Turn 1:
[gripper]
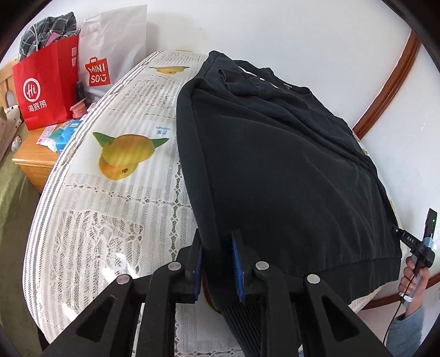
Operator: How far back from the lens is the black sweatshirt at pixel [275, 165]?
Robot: Around 16.8cm.
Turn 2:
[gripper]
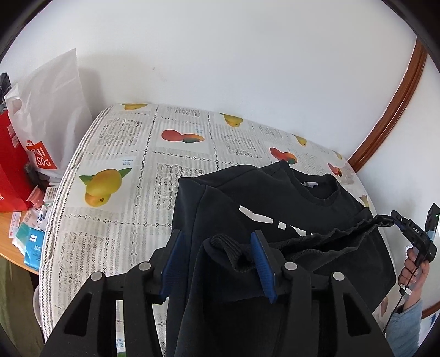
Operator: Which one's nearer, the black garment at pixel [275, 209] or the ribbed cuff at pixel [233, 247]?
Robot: Pretty sure it's the ribbed cuff.
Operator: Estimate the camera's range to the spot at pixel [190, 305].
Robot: Around 11.5cm.
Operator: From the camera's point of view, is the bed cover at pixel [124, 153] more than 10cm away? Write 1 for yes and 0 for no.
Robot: 1
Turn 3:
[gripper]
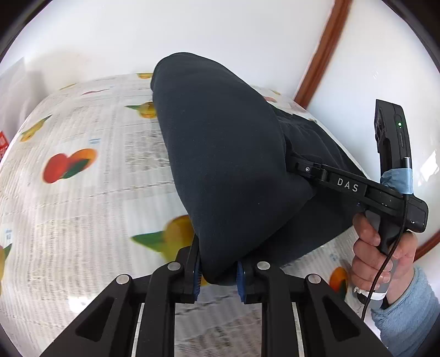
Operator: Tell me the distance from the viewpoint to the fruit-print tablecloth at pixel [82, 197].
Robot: Roughly 13.0cm from the viewpoint.
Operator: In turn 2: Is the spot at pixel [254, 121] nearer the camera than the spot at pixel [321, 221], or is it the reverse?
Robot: That's the spot at pixel [321, 221].
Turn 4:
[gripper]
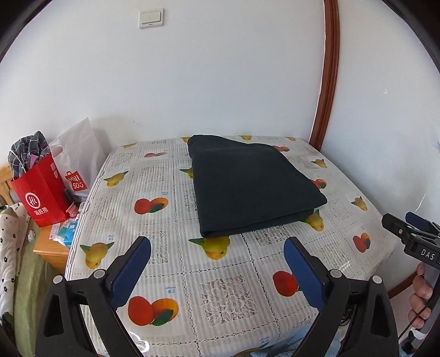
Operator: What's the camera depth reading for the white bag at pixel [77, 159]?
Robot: It's roughly 45.9cm from the lens.
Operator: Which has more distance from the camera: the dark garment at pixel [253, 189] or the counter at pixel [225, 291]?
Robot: I'd go with the dark garment.
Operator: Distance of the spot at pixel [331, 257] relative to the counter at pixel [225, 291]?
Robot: Roughly 23.5cm in a straight line.
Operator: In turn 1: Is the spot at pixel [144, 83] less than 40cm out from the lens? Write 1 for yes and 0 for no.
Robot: 1
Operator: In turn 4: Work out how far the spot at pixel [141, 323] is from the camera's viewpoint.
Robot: I'd estimate 17.8cm.
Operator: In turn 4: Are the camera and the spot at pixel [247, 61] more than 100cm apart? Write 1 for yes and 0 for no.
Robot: 0
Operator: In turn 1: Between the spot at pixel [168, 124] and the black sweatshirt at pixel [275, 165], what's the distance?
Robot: Just about 13.1cm.
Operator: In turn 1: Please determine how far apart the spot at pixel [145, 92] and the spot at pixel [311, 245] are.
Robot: Roughly 28.8cm in a straight line.
